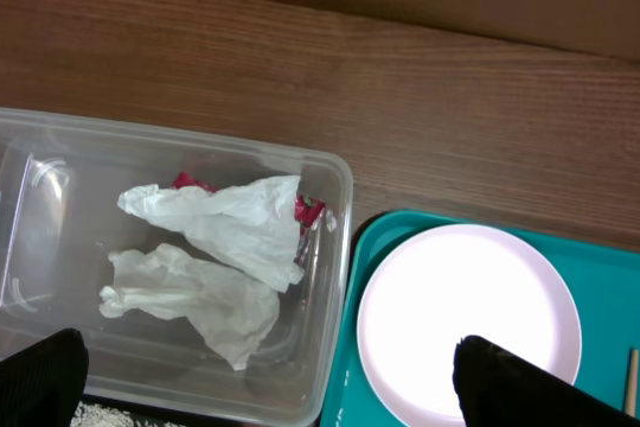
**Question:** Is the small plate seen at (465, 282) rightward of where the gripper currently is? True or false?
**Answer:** True

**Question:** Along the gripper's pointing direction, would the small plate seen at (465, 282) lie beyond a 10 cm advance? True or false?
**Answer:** True

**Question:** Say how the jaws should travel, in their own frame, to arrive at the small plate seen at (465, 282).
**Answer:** 17.3 cm to the right, then 13.4 cm down, then 21.1 cm forward

